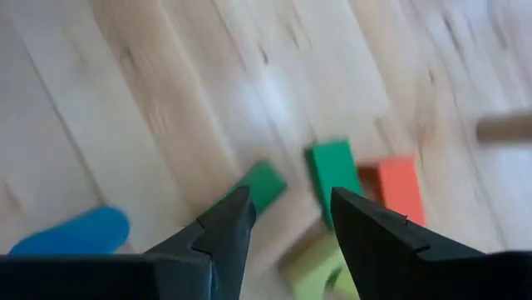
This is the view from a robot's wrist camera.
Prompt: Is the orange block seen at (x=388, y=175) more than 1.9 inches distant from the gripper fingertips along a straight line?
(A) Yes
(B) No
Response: A

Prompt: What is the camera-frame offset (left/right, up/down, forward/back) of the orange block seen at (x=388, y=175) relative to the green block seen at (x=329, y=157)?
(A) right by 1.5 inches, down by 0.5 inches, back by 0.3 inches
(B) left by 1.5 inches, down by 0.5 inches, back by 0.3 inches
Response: A

